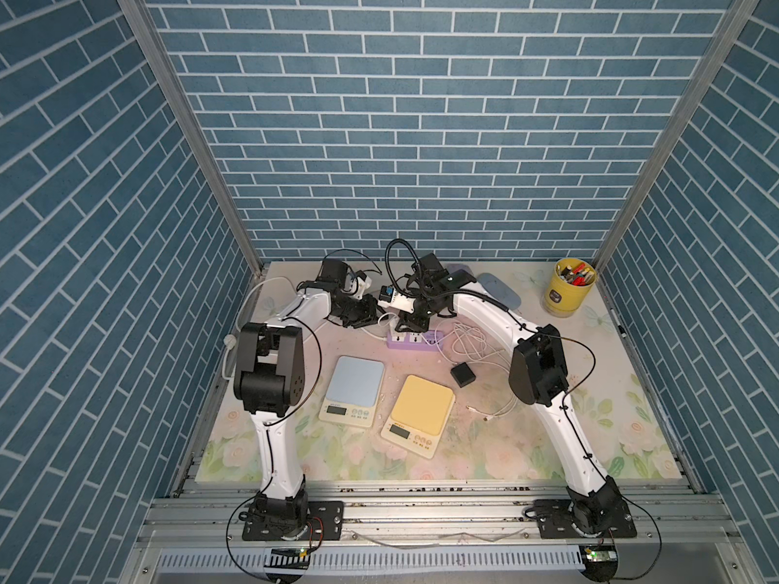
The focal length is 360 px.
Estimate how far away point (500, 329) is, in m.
0.655
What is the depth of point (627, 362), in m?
1.005
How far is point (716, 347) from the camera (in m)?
0.790
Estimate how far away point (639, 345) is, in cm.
106.6
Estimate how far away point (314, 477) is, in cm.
81.0
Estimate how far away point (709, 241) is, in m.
0.806
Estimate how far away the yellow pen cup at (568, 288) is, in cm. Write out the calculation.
Opposite edges: (548, 280), (588, 295)
Physical size ≈ 12.5 cm
Size in pixels = √((588 - 548)² + (295 - 280)²) = 43 px
Depth = focal length · physical size / size in pixels = 360 · 12.5 / 43 = 104.7 cm
